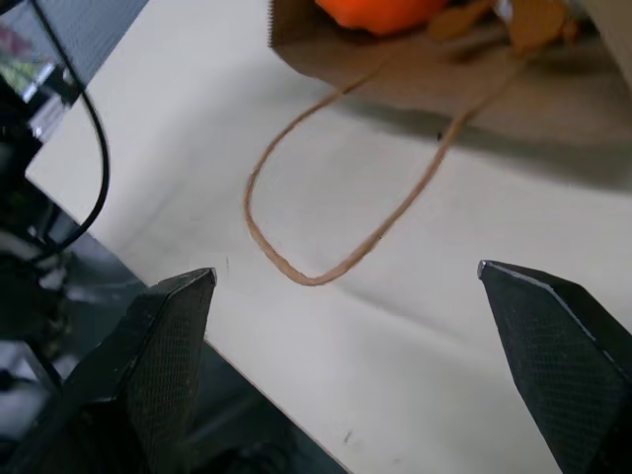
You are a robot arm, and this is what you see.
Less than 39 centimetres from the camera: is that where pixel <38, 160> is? No
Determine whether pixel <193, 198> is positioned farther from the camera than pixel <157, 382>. Yes
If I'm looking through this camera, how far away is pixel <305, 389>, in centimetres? 17.2
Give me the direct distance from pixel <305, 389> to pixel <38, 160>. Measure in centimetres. 54.1
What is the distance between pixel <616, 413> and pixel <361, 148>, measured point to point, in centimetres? 17.4
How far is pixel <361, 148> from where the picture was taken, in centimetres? 21.5
